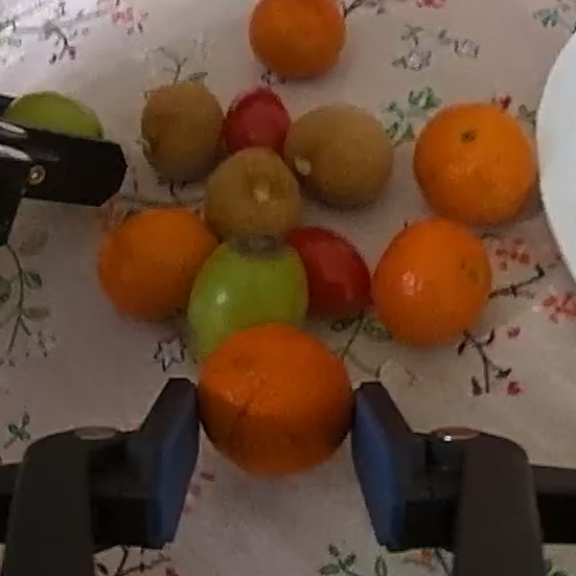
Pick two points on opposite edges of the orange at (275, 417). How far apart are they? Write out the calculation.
Real span ≈ 2.7 cm
Opposite edges: (275, 324), (275, 475)
Apparent span = 475 - 324 = 151 px
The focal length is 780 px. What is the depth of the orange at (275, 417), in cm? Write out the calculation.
Depth = focal length * real span / apparent span = 780 * 2.7 / 151 = 13.9 cm
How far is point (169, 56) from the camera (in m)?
0.278
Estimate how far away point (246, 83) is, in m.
0.263
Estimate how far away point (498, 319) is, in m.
0.191
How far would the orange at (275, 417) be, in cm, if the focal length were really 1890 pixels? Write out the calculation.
Depth = focal length * real span / apparent span = 1890 * 2.7 / 151 = 33.8 cm
